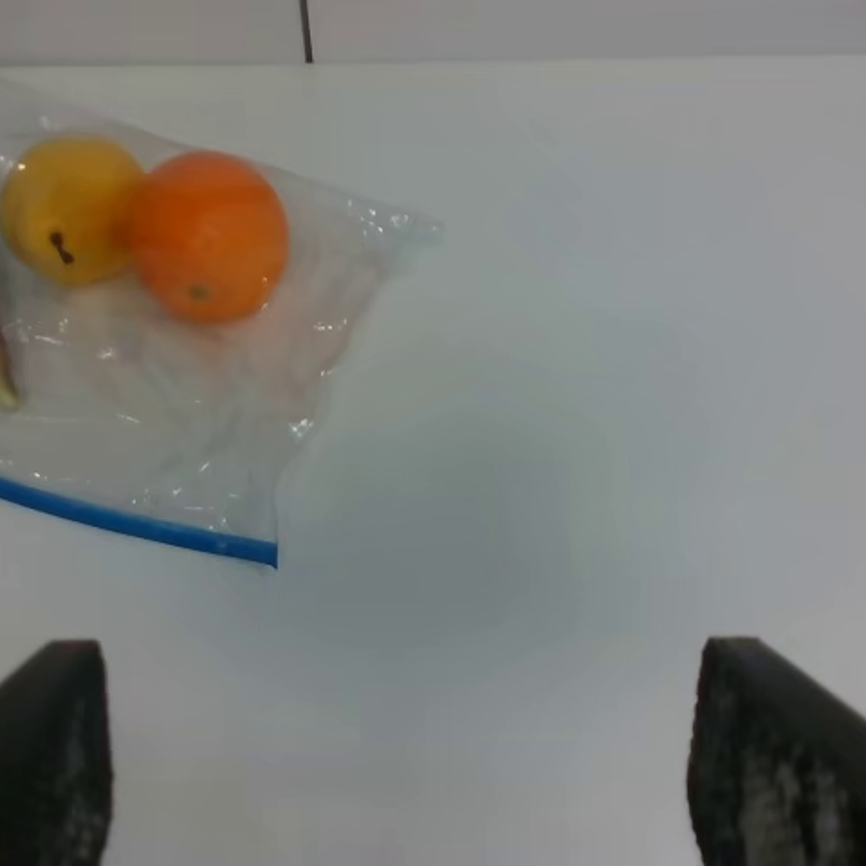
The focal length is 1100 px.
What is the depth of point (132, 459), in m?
0.485
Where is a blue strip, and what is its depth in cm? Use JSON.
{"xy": [130, 524], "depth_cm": 46.0}
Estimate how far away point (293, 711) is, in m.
0.401
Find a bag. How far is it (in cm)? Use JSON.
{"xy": [114, 370], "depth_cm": 52.1}
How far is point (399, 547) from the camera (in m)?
0.446
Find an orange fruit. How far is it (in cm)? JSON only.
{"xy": [210, 226], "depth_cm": 49.1}
